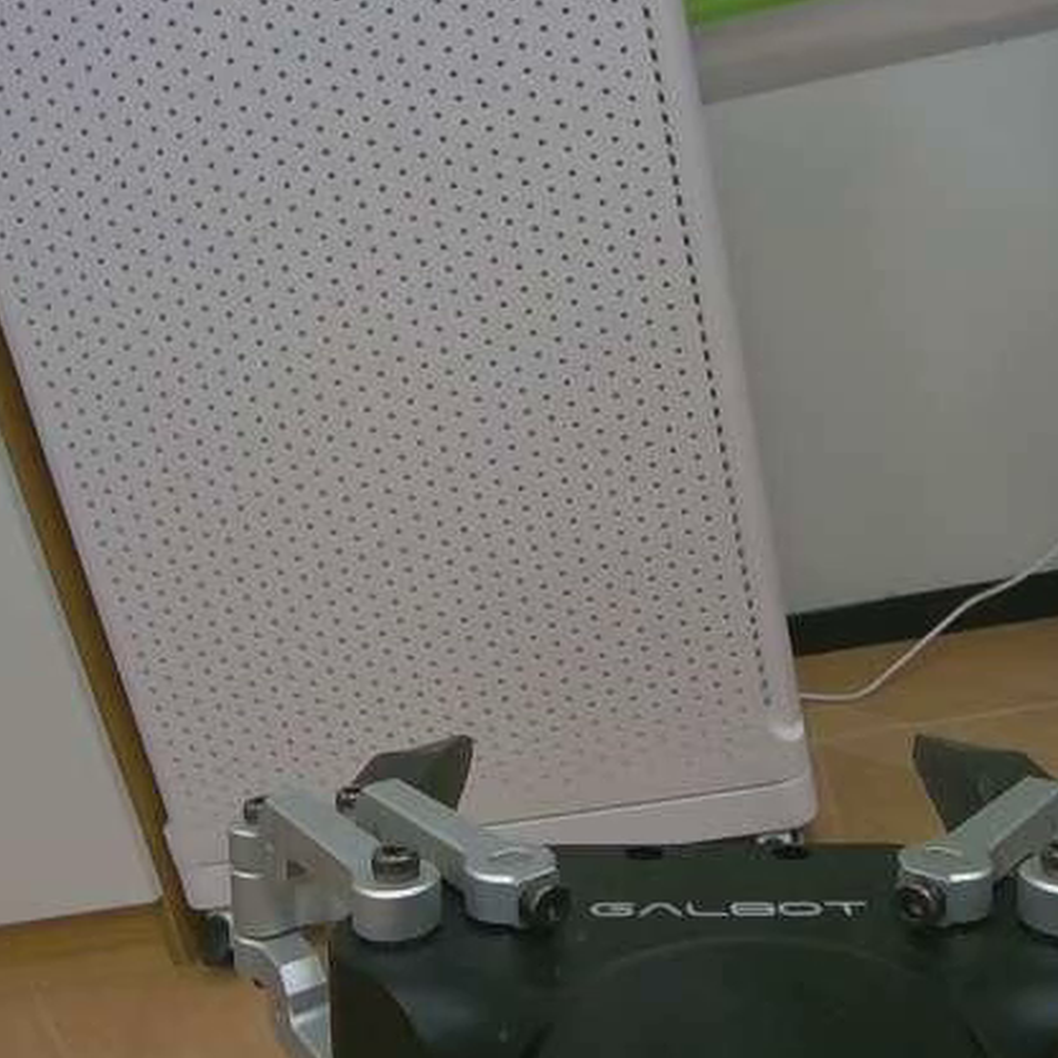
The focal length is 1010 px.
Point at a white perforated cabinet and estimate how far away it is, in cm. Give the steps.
Pixel: (336, 359)
Opposite edges: (33, 414), (728, 298)
Apparent size = √((728 - 33)² + (414 - 298)²) = 705 px
True size ≈ 54.0 cm
Depth = focal length · true size / apparent size = 1010 · 54.0 / 705 = 77.4 cm
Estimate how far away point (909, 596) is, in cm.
127.2
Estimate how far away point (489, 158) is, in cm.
70.1
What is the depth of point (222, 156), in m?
0.711
